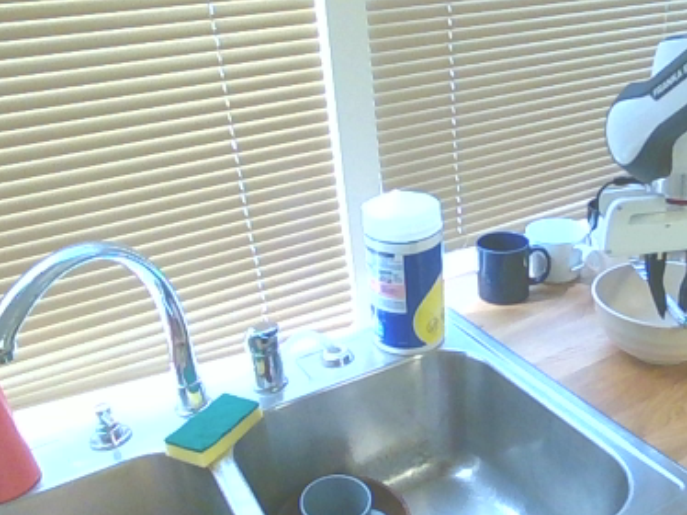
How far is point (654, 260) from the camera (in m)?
0.889
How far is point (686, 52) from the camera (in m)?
0.620
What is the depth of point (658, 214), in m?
0.860
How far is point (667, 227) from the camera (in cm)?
86.5
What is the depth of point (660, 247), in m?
0.875
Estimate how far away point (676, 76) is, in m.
0.630
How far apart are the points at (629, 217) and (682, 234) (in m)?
0.071
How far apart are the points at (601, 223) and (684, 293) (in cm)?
16.0
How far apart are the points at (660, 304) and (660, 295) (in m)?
0.013
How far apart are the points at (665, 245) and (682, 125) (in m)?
0.262
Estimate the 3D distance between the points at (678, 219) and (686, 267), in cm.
8.0
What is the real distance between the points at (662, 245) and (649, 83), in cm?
26.2
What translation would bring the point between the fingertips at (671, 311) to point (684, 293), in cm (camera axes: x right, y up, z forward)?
1.4, 2.4, -0.7
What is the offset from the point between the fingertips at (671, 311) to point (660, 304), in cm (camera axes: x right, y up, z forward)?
-2.0, 1.1, -1.8
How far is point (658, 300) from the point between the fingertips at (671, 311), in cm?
3.4
